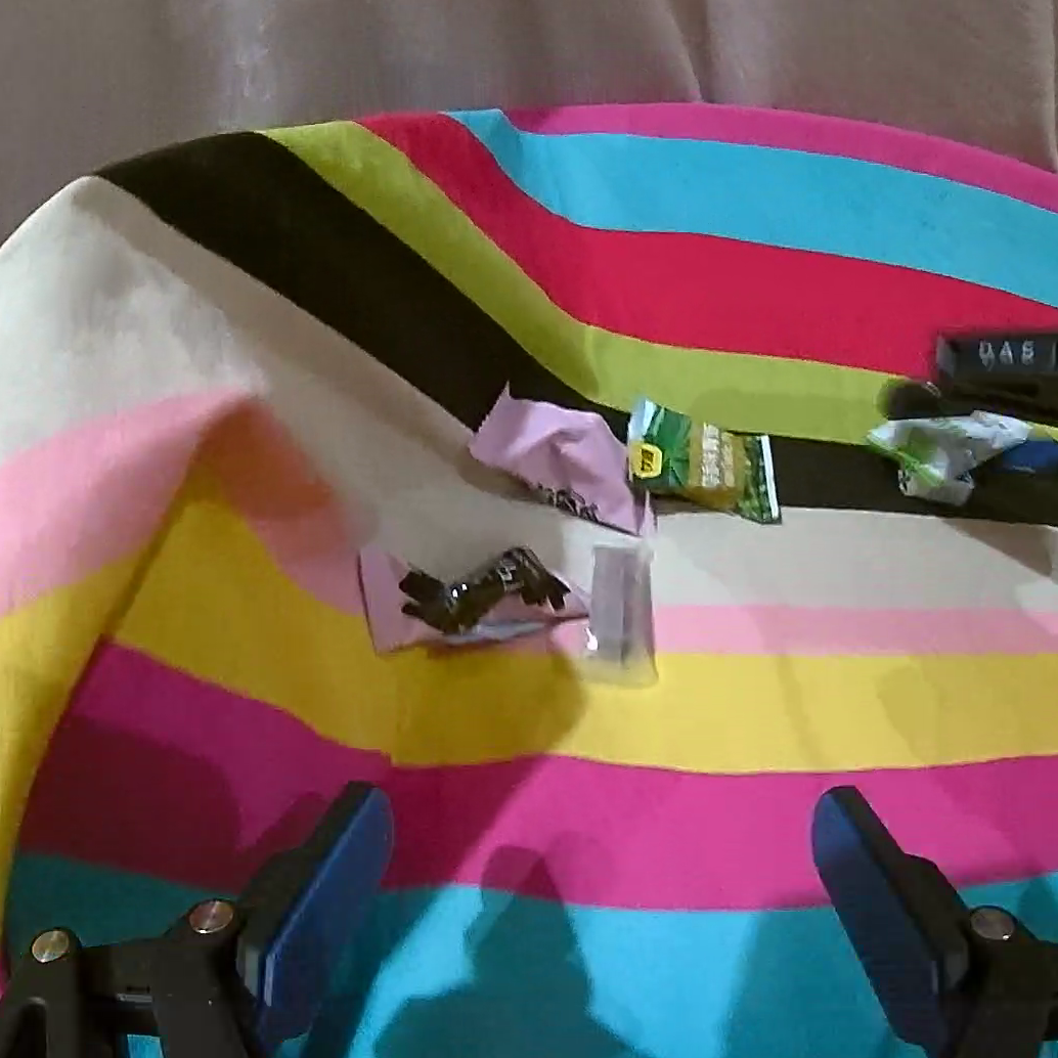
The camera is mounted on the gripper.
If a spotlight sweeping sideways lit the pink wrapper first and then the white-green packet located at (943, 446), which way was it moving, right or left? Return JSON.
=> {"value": "right"}
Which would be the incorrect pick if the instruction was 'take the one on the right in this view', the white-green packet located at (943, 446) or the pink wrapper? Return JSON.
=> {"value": "the pink wrapper"}
